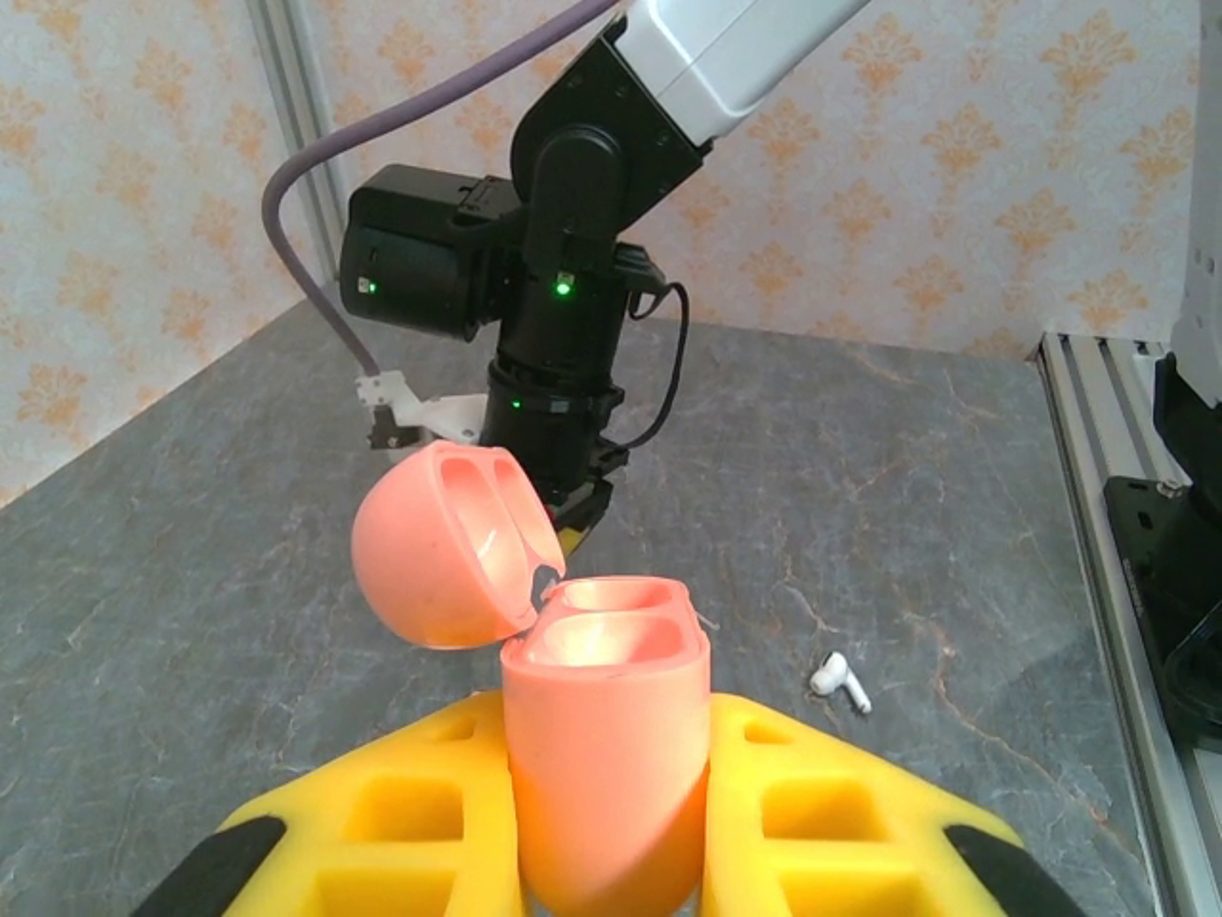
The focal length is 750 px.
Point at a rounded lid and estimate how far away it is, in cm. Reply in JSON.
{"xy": [455, 545], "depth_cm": 6.7}
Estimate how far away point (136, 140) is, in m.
0.613
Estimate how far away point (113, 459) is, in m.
0.571
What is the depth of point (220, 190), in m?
0.701
